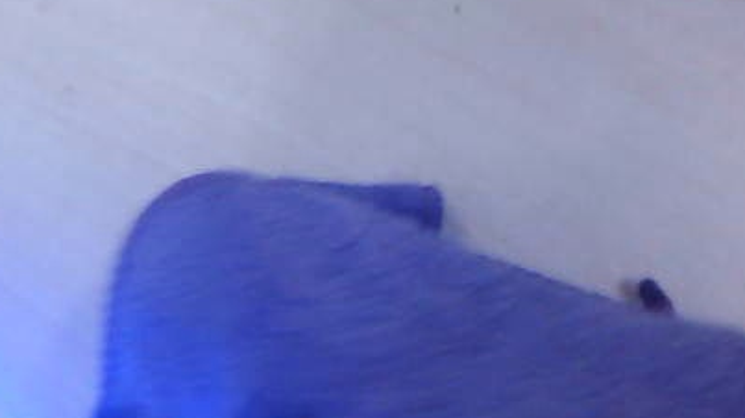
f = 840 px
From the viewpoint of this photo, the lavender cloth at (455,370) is 19 cm away.
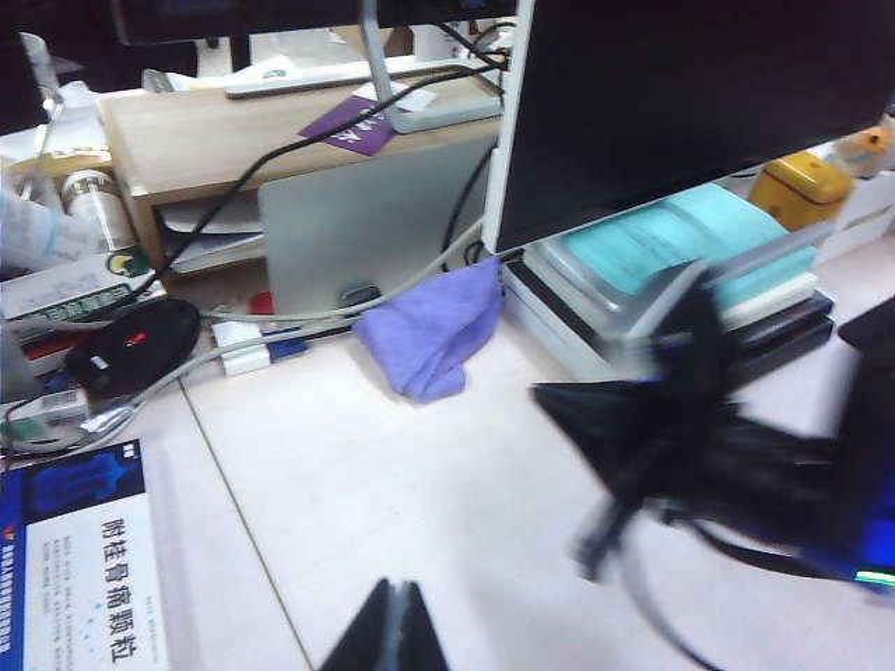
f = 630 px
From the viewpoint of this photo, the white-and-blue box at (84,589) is 41 cm away.
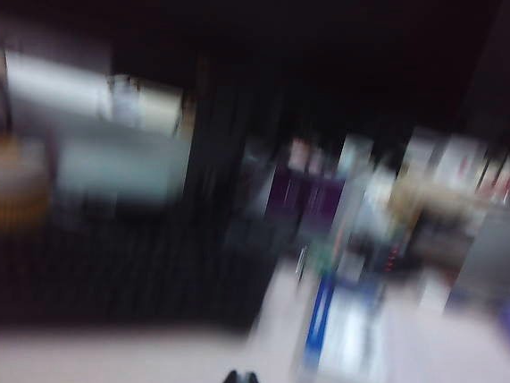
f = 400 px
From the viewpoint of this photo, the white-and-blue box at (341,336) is 51 cm away.
